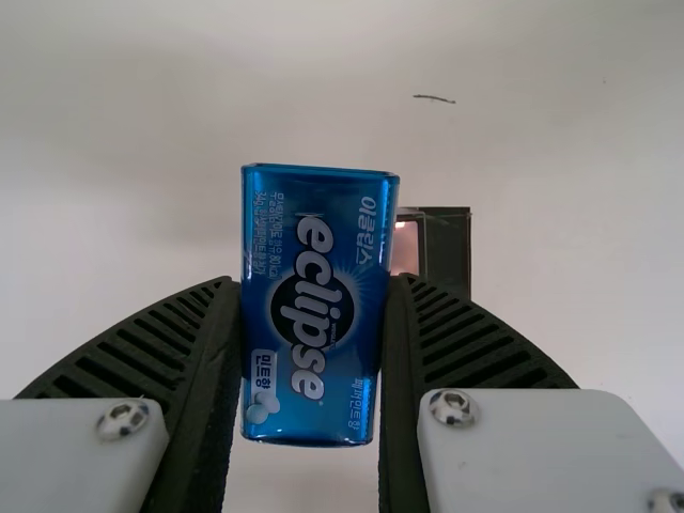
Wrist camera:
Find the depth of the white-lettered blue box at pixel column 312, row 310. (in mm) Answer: 110 millimetres from the camera.
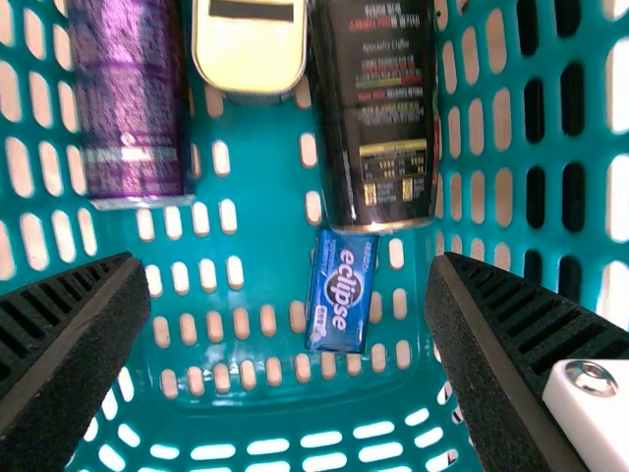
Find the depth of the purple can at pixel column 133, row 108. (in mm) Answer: 188 millimetres from the camera.
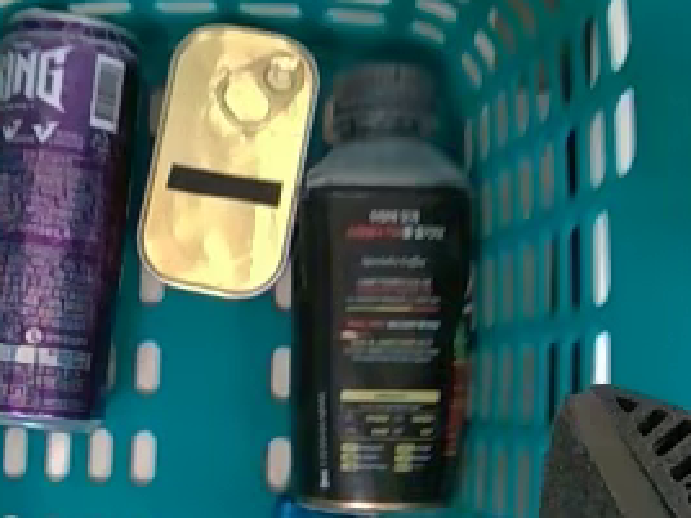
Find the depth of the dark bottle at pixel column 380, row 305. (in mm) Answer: 358 millimetres from the camera.
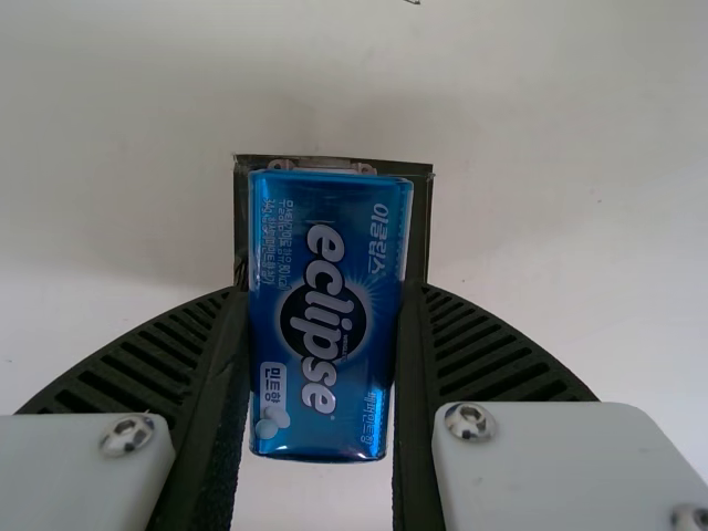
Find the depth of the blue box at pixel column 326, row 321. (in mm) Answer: 109 millimetres from the camera.
